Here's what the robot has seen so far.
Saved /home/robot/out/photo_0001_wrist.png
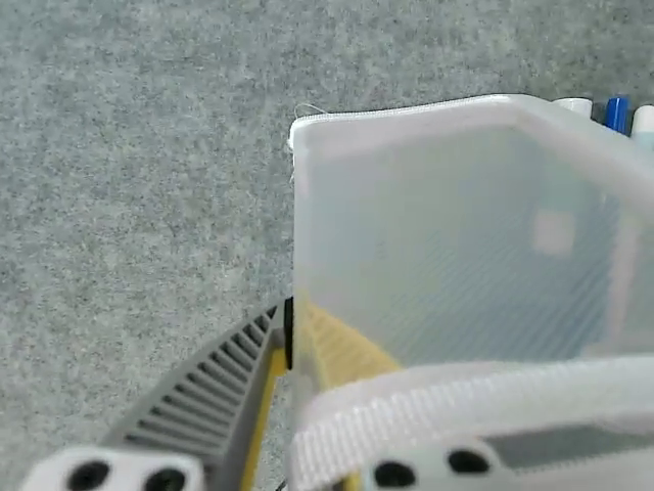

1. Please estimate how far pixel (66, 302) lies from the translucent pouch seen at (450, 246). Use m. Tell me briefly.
0.213 meters or so.
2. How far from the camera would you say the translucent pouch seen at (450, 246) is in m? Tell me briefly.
0.190 meters or so.
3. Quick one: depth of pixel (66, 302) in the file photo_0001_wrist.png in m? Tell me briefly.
Maybe 0.265 meters.
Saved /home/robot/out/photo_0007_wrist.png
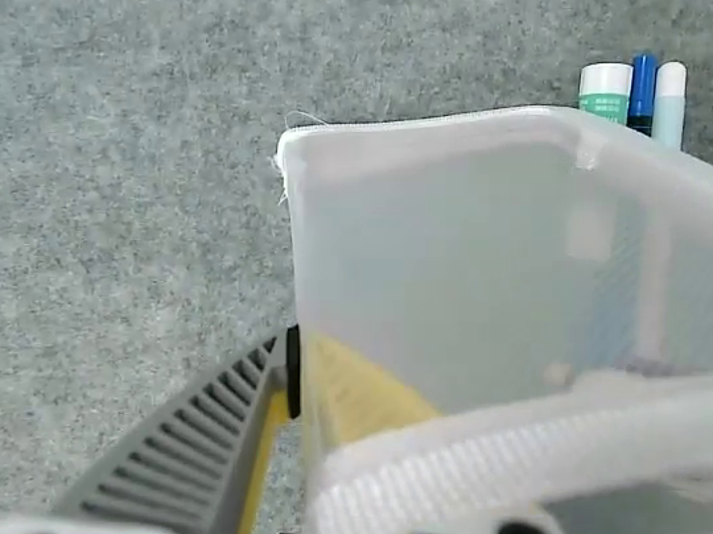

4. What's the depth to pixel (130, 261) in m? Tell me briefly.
Estimated at 0.259 meters.
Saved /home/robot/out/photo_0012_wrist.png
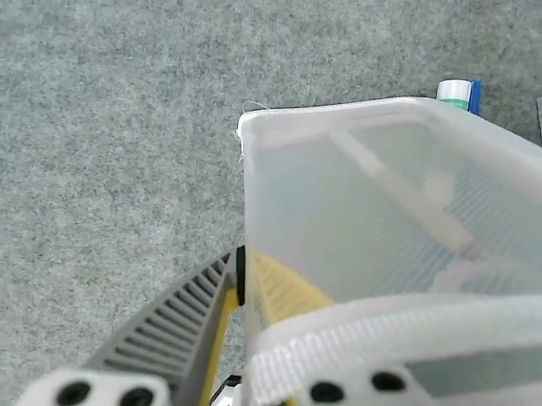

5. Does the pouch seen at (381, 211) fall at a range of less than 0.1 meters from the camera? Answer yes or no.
No
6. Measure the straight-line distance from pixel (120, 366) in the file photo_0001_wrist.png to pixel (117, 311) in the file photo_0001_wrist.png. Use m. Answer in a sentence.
They're about 0.032 meters apart.
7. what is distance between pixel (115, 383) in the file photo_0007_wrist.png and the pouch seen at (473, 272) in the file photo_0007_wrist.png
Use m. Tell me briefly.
Looks like 0.170 meters.
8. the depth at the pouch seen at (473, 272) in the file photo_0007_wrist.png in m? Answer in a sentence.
It's roughly 0.196 meters from the lens.
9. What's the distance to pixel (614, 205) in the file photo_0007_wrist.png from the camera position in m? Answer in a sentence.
It's about 0.195 meters away.
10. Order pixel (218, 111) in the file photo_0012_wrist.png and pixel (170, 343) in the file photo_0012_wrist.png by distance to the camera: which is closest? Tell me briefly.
Pixel (170, 343) in the file photo_0012_wrist.png.
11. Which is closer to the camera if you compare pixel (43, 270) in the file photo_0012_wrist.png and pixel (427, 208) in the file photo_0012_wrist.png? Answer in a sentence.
It's pixel (427, 208) in the file photo_0012_wrist.png.
